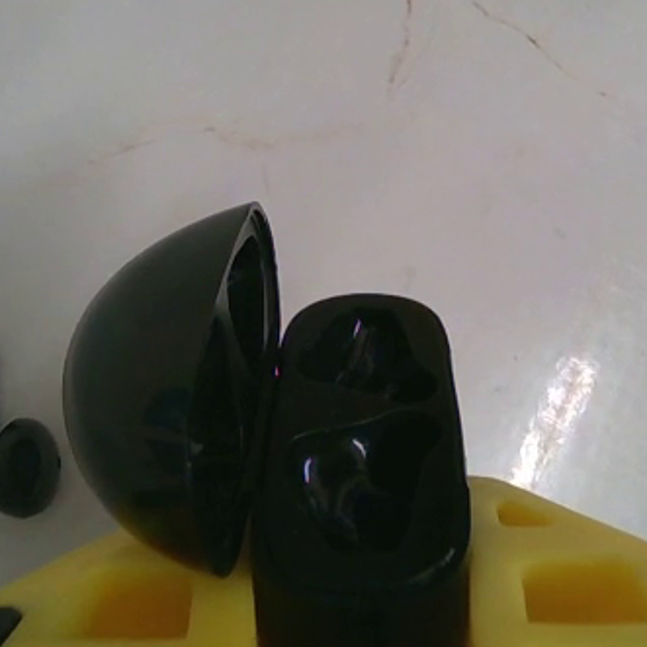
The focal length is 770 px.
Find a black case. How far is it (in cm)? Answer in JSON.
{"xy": [208, 423], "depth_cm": 6.6}
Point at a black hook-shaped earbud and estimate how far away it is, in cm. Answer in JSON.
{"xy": [12, 464], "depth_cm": 12.4}
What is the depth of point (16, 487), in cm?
12.2
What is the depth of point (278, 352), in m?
0.092
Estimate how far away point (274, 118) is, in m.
0.169
